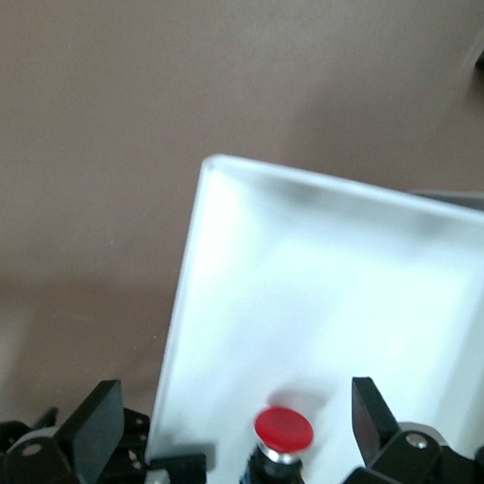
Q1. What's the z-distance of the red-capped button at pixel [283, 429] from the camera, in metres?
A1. The range from the camera to the red-capped button at pixel [283, 429] is 0.241 m.

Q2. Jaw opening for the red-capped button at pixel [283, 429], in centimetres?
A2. Edge to edge, the red-capped button at pixel [283, 429] spans 3.7 cm.

